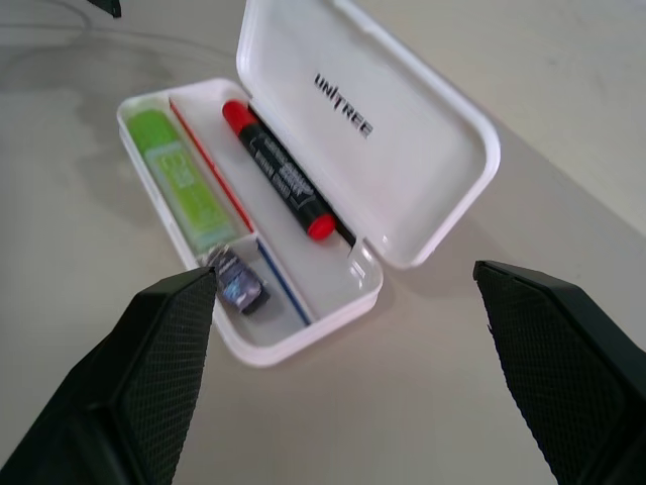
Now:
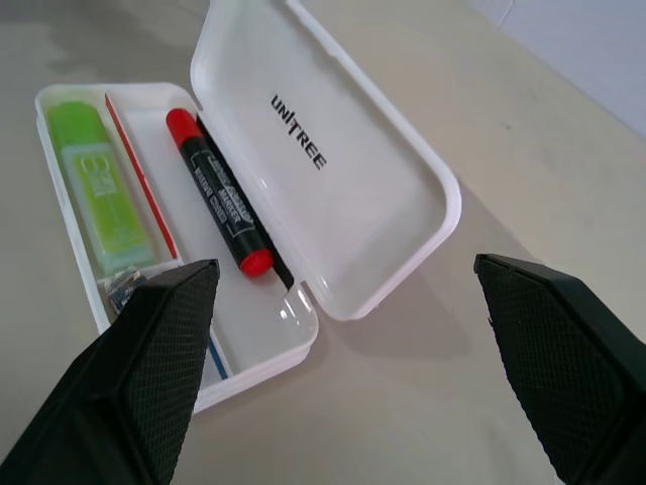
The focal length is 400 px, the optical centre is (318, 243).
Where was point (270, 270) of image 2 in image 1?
[333, 232]
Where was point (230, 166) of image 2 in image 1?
[285, 145]
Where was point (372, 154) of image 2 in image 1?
[414, 116]
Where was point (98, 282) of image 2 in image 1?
[197, 258]
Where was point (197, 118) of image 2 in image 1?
[248, 106]
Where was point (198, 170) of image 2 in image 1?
[258, 153]
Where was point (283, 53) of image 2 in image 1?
[320, 34]
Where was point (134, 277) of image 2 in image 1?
[224, 251]
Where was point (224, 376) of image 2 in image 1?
[308, 324]
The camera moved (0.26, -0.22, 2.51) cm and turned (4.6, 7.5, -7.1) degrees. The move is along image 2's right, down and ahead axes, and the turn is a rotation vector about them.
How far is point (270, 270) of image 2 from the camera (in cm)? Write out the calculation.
In image 1: (333, 232)
Lens distortion: small
With the camera's turn undone = (333, 232) rotated by (-4.6, -7.5, 7.1) degrees = (280, 263)
Parallax in x = 280 - 270 = 10 px
Pixels from centre = 280 - 318 = -38 px
Depth = (focal length * move right - pixels from centre * move ahead) / parallax = (400 * 0.26 - (-38) * 2.51) / 10 = (104 - (-95.38)) / 10 = 199.38 / 10 = 19.9 cm
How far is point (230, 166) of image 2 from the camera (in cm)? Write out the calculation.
In image 1: (285, 145)
Lens distortion: small
With the camera's turn undone = (285, 145) rotated by (-4.6, -7.5, 7.1) degrees = (243, 170)
Parallax in x = 243 - 230 = 13 px
Pixels from centre = 243 - 318 = -75 px
Depth = (focal length * move right - pixels from centre * move ahead) / parallax = (400 * 0.26 - (-75) * 2.51) / 13 = (104 - (-188.25)) / 13 = 292.25 / 13 = 22.5 cm
